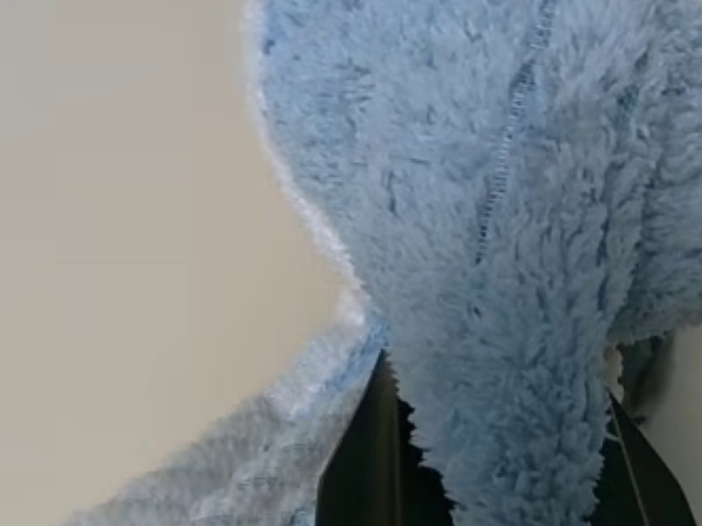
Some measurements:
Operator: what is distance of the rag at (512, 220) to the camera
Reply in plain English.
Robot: The distance from the camera to the rag at (512, 220) is 0.101 meters.
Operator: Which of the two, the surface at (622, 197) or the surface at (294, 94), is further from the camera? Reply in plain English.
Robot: Between the surface at (622, 197) and the surface at (294, 94), the object deeper in the scene is the surface at (294, 94).
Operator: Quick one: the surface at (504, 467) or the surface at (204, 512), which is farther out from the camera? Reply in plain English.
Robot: Of the surface at (204, 512) and the surface at (504, 467), the one sitting further away is the surface at (204, 512).
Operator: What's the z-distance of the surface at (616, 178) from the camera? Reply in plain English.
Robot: The estimated depth of the surface at (616, 178) from the camera is 0.105 meters.
